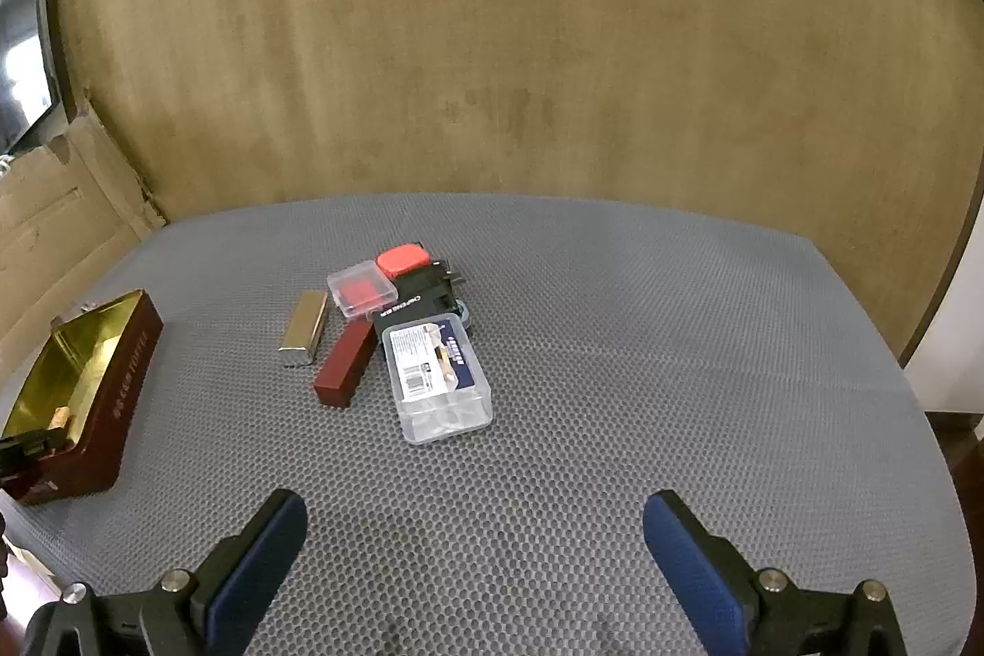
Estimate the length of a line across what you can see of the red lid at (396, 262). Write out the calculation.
Physical size ≈ 4.5 cm
Edges: (381, 270), (424, 249)
Apparent size = sqrt((424 - 381)^2 + (270 - 249)^2) = 48 px
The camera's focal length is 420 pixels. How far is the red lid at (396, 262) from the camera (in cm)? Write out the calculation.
Distance = focal length * physical size / apparent size = 420 * 4.5 / 48 = 39.4 cm
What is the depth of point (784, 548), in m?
0.185
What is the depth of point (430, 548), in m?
0.211
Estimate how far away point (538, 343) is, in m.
0.323
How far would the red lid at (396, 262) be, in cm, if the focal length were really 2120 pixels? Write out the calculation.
Distance = focal length * physical size / apparent size = 2120 * 4.5 / 48 = 198.8 cm
